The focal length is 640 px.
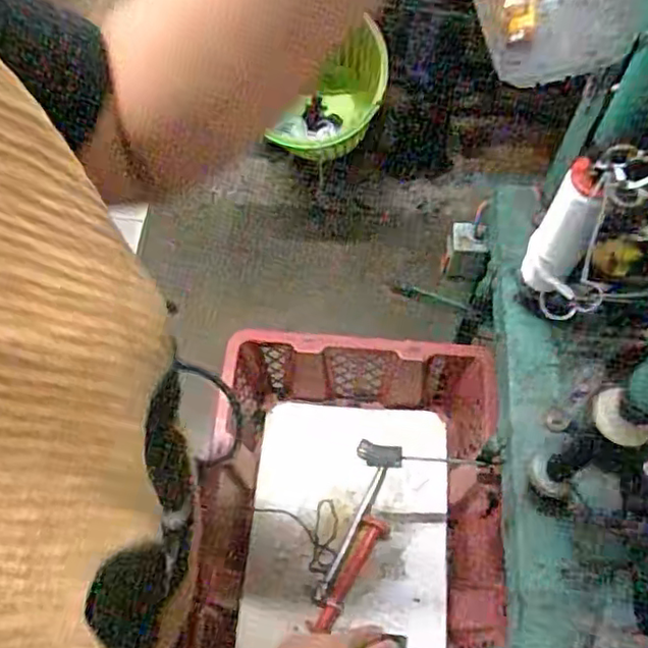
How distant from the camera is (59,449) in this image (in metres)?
0.25

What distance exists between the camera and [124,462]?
0.907 feet

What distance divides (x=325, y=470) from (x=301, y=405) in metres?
0.10

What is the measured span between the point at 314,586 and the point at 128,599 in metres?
0.62

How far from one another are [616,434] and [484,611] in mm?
395

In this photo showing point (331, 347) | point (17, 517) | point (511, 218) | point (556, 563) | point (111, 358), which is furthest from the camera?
point (331, 347)

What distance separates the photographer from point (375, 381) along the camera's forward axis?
3.013 feet

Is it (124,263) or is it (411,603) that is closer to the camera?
(124,263)

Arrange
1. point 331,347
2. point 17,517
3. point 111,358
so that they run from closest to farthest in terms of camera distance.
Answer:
1. point 17,517
2. point 111,358
3. point 331,347

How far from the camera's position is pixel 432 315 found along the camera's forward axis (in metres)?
0.84

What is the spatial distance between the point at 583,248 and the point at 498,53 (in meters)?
0.18

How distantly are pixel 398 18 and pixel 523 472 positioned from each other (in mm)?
412

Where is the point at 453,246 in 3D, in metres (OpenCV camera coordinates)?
(0.162, -0.097, 0.804)

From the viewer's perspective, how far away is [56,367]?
0.24m

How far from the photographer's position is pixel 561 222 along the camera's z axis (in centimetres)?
55.9

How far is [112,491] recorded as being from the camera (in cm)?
27.2

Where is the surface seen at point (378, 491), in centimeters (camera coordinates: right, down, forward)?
(7.7, 23.6, 90.9)

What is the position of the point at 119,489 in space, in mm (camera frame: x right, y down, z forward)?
(-87, 71, 274)

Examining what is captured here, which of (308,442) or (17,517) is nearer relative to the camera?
(17,517)

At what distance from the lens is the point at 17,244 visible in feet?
0.78

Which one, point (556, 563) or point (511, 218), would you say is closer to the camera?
point (556, 563)

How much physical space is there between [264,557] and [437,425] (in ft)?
0.99

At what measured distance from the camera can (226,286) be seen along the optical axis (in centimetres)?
83.8
